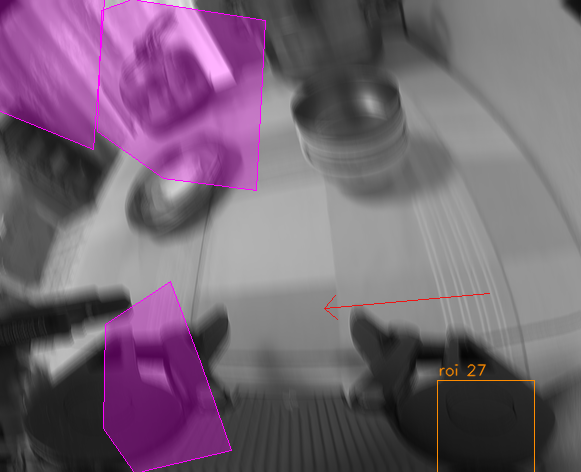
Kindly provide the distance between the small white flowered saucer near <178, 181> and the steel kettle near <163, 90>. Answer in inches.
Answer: 10.6
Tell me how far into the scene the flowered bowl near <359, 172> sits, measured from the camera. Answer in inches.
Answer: 9.9
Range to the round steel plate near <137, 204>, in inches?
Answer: 17.3
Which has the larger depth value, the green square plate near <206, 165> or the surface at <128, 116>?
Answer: surface at <128, 116>
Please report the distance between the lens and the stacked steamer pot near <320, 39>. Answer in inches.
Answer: 14.5
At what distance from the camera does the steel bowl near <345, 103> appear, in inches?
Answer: 11.3
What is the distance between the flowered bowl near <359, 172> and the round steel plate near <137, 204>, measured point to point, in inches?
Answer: 15.4
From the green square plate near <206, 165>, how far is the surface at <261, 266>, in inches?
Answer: 9.6
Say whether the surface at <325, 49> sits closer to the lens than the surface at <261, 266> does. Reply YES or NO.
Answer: NO
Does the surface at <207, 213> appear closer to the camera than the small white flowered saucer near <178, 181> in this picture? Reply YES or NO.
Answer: YES
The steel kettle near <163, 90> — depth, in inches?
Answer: 19.9
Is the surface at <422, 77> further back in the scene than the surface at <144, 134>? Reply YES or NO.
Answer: NO
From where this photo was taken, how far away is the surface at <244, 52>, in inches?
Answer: 23.4
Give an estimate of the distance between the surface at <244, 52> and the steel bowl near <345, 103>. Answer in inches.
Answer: 20.3
